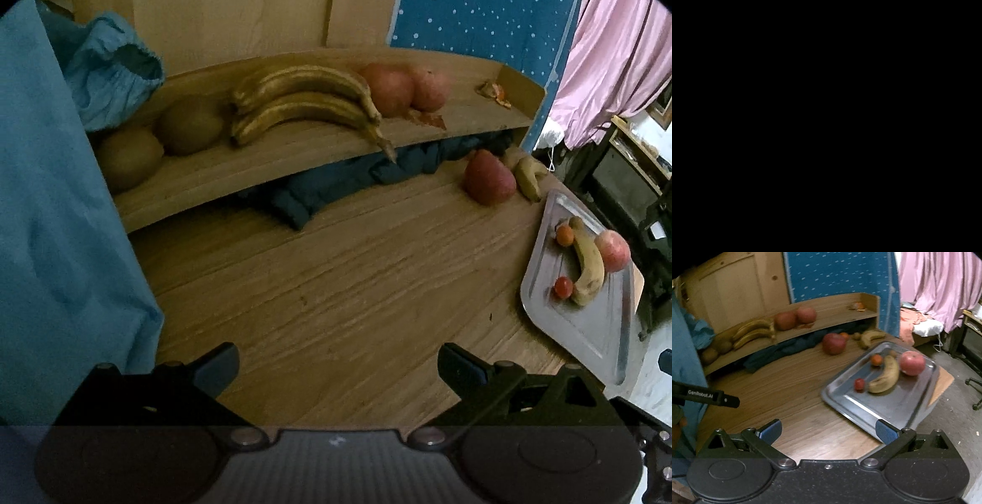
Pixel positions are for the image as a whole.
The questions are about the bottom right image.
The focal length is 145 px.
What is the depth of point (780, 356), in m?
0.436
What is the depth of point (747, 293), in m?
0.351
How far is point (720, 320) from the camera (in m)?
0.358
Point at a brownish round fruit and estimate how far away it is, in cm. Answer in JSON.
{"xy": [893, 352], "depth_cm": 36.4}
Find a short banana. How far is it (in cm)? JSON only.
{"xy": [871, 336], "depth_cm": 44.6}
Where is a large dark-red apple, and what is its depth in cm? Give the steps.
Pixel: (833, 343)
Edges: (822, 340), (844, 348)
Size in the image = √((844 − 822)² + (348 − 340)²) = 23 px
True size ≈ 6.7 cm
Distance from the camera = focal length × true size / size in the image = 145 × 6.7 / 23 = 42.2 cm
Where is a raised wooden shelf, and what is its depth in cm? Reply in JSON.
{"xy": [831, 309], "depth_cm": 50.9}
